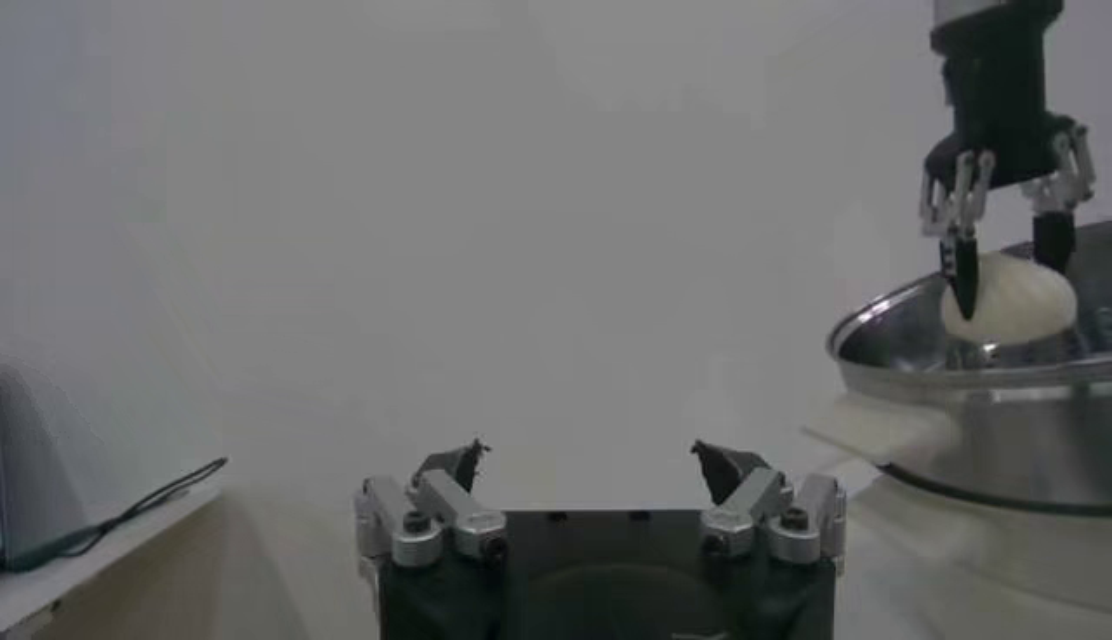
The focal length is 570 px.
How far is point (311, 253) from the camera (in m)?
0.683
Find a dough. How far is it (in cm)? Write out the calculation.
Pixel: (1025, 294)
Endpoints: (1009, 256), (1009, 343)
Span in the image = 343 - 256 = 87 px
True span ≈ 5.8 cm
Distance from the camera = focal length × true span / span in the image = 570 × 5.8 / 87 = 38.0 cm
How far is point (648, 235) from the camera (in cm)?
65.9
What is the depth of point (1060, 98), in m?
0.640
